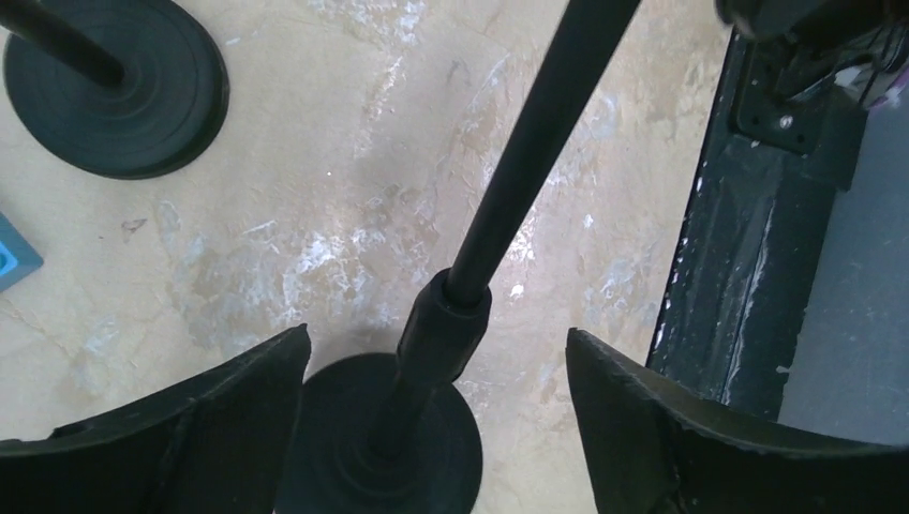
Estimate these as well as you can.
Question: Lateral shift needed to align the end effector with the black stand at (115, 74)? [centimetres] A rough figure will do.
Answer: left by 18 centimetres

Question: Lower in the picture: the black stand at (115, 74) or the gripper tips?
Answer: the gripper tips

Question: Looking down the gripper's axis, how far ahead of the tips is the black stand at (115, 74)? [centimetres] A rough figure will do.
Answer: approximately 16 centimetres

